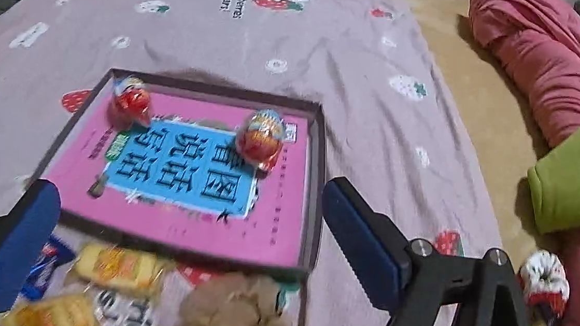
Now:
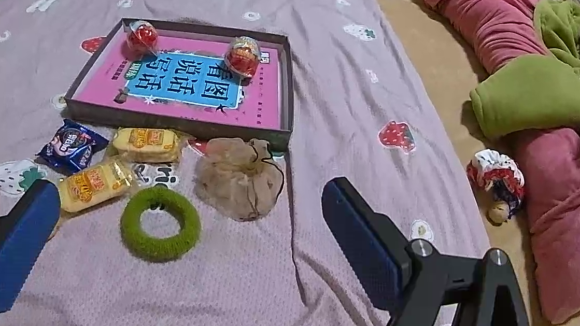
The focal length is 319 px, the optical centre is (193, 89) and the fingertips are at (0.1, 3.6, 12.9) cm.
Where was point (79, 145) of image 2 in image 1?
[37, 262]
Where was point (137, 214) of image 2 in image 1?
out of view
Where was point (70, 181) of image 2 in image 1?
[18, 317]
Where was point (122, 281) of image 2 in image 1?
out of view
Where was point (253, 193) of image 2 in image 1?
out of view
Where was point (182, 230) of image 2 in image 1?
out of view
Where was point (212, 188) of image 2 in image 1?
out of view
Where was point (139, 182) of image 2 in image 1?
[104, 321]
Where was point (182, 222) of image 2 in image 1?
out of view
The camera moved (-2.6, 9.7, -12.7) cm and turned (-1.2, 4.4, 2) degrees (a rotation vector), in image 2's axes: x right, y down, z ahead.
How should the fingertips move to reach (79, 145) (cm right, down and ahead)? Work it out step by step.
In image 1: (37, 262)
Lens distortion: too large to triangulate
Depth by eye ≈ 35.7 cm
Right of the camera ≈ -13.5 cm
Down from the camera ≈ 6.7 cm
From the fingertips = (right, down, depth) − fingertips = (-13.5, 6.7, 35.7) − (0.1, 3.6, 12.9) = (-13.6, 3.1, 22.8) cm
Between the fingers? no
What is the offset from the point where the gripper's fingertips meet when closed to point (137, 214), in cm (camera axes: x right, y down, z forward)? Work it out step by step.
In image 1: out of view, so can't triangulate
Depth by eye ≈ 29.3 cm
Right of the camera ≈ -5.5 cm
Down from the camera ≈ 12.3 cm
From the fingertips = (right, down, depth) − fingertips = (-5.5, 12.3, 29.3) − (0.1, 3.6, 12.9) = (-5.6, 8.7, 16.4) cm
Between the fingers? no
